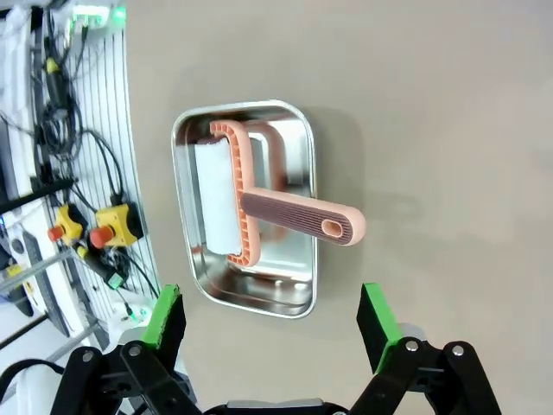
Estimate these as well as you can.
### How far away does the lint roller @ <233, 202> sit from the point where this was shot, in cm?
~27.1 centimetres

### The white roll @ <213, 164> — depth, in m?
~0.266 metres

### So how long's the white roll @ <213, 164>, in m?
~0.101 metres

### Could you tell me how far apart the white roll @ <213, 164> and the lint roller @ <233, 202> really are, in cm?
~3.8 centimetres

